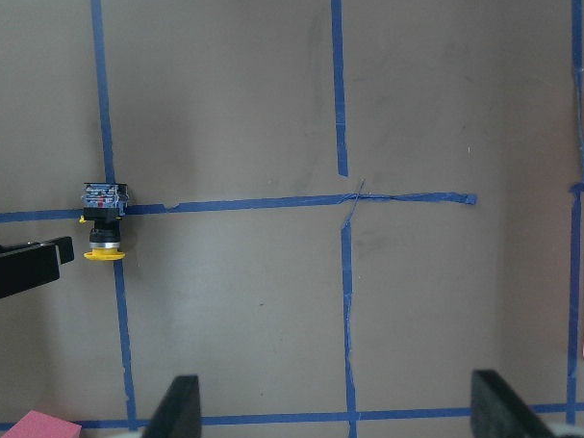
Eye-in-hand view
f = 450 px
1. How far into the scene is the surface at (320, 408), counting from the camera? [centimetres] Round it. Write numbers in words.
forty-eight centimetres
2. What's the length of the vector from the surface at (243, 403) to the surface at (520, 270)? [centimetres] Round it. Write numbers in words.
thirty-three centimetres
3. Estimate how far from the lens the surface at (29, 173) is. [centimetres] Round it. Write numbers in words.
forty-seven centimetres
